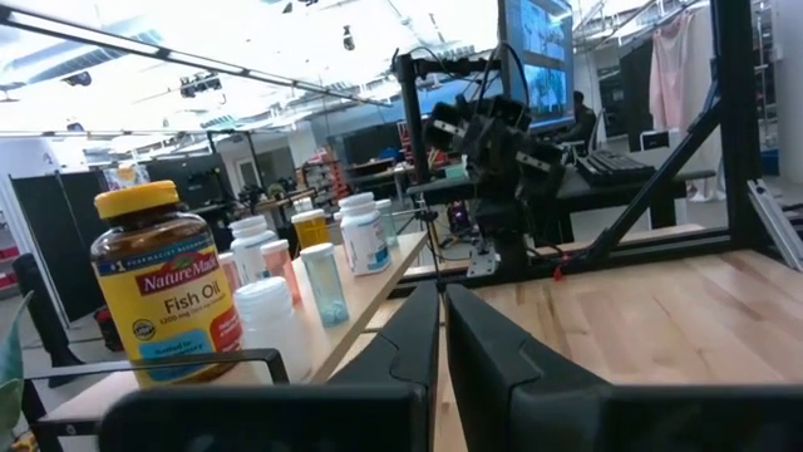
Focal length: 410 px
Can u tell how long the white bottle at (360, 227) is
81 mm
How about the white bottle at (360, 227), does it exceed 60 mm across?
no
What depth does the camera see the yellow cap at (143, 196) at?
255 mm
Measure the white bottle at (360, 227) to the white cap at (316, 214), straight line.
149 mm
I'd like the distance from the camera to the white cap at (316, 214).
547 mm
